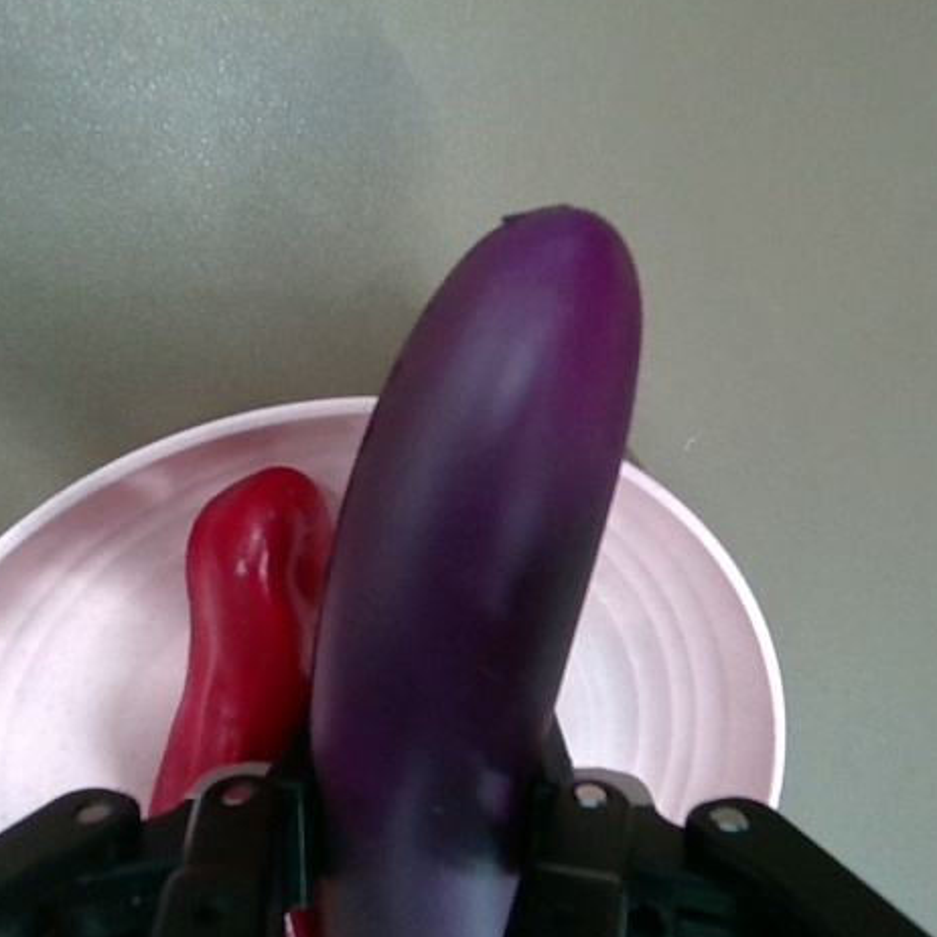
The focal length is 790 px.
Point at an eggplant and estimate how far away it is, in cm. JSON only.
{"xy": [487, 463], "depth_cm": 9.1}
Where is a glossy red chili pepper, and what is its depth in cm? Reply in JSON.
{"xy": [262, 538], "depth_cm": 14.0}
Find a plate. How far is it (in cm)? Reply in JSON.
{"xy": [33, 690], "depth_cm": 15.8}
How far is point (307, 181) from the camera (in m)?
0.15
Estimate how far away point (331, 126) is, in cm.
15.2
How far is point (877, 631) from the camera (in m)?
0.22
